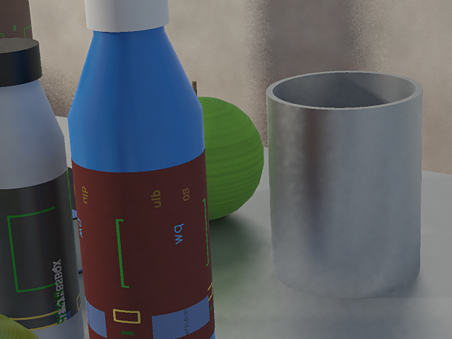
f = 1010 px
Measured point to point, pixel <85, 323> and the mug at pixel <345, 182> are 13.1 centimeters apart.
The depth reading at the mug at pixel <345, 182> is 44.2 centimeters.
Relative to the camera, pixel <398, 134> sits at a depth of 44.1 centimeters.
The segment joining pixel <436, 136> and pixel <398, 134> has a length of 34.2 centimeters.
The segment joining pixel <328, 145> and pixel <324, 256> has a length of 5.3 centimeters.
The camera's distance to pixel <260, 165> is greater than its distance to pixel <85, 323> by 9.7 centimeters.
